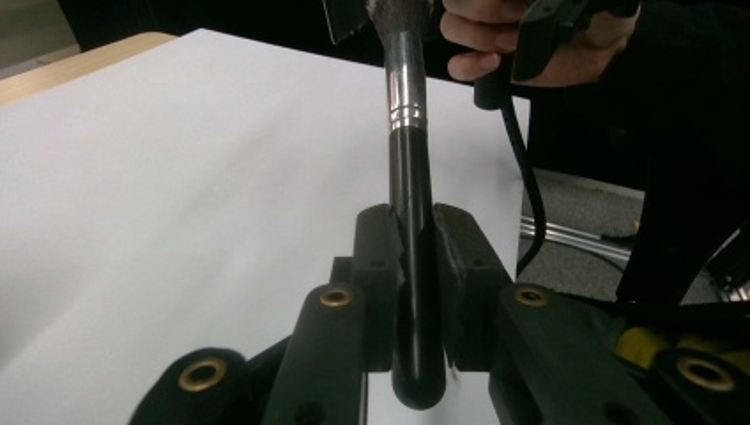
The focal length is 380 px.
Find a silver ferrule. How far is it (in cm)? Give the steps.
Location: (404, 64)
Edges: (388, 83), (425, 80)
Apparent size = √((425 - 388)² + (83 - 80)²) = 37 px
Actual size ≈ 1.1 cm
Depth = focal length · actual size / apparent size = 380 · 1.1 / 37 = 11.3 cm
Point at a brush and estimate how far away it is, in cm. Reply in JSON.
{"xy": [414, 312], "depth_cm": 8.5}
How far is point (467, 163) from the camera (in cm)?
37.6
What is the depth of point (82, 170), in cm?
31.2
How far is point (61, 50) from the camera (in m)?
1.48
